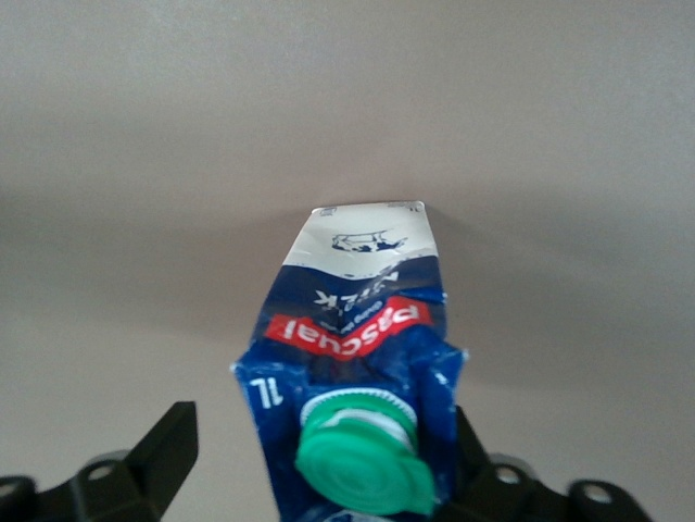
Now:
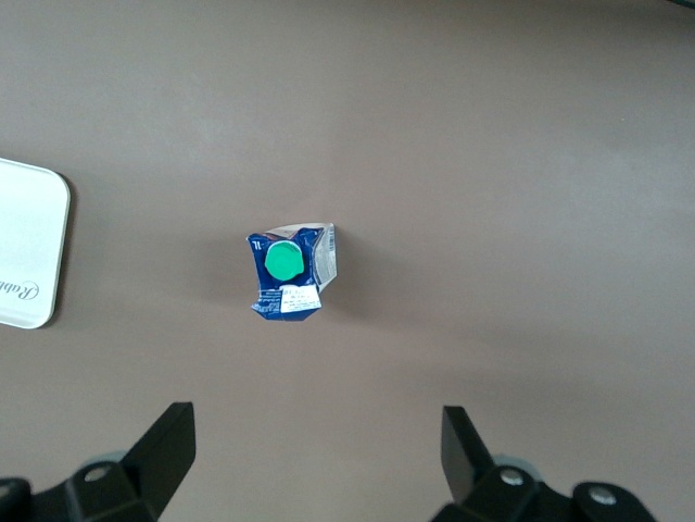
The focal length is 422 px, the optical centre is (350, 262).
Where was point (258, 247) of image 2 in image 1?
[274, 398]
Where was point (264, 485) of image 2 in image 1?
out of view
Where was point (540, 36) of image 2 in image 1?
out of view
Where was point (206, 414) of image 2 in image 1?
[206, 493]
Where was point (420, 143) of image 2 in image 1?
[632, 22]
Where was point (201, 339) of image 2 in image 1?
[186, 393]
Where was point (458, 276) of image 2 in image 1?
[658, 305]
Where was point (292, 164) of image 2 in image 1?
[339, 78]
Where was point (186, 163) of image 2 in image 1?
[119, 78]
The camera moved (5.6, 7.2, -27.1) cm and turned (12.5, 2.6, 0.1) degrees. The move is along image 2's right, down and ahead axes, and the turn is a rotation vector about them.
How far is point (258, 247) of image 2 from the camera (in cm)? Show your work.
Same point in image 1: (274, 398)
Lens distortion: small
Corrected for the turn = (274, 398) rotated by (-12.5, -2.6, -0.1) degrees = (245, 511)
Shift in y = 511 − 247 = 264 px
Pixels from centre = 511 − 262 = 249 px
Depth = (focal length × move down − pixels from centre × move ahead) / shift = (422 × 7.2 − 249 × (-27.1)) / 264 = (3038.4 − (-6747.9)) / 264 = 9786.3 / 264 = 37.1 cm
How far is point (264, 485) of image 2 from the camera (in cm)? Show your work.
Same point in image 1: out of view, so can't triangulate
Depth by eye ≈ 59.8 cm
